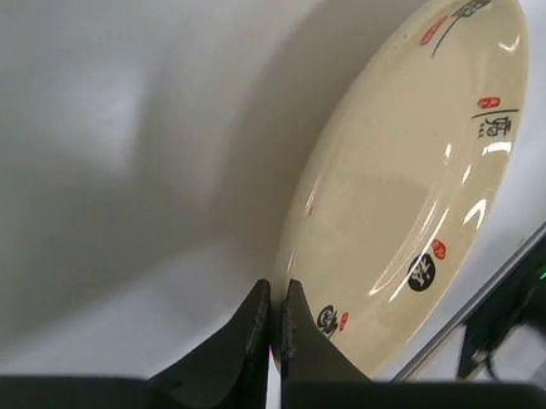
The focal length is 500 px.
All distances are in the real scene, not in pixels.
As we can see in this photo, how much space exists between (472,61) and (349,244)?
0.270ft

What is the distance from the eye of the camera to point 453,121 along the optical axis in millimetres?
199

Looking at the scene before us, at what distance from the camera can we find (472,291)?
0.35 metres

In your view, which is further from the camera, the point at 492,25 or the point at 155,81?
the point at 492,25

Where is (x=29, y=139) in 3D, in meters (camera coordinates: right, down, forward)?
(-0.051, -0.014, 0.107)

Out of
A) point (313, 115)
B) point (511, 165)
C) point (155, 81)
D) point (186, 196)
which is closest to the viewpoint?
point (155, 81)

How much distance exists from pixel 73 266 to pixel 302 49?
0.09m

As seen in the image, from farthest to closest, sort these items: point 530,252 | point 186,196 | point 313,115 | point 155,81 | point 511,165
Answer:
point 530,252
point 511,165
point 313,115
point 186,196
point 155,81

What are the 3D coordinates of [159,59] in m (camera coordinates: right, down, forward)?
(-0.027, -0.034, 0.119)

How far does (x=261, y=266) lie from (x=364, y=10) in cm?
9.1

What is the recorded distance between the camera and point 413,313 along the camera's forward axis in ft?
0.73

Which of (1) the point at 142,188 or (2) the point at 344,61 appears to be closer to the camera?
(1) the point at 142,188

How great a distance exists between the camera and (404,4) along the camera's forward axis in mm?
169

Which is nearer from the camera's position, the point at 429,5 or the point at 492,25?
the point at 429,5

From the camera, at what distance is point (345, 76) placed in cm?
16.4

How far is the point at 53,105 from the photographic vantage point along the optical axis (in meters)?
0.11

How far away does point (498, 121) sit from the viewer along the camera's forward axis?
0.686 ft

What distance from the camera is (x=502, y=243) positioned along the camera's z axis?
0.35 meters

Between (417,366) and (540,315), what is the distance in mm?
140

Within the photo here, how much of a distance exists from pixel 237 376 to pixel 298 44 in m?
0.10

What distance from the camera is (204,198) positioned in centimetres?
14.6

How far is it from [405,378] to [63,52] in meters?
0.29

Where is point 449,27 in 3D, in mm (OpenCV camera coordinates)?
(57, -57, 160)
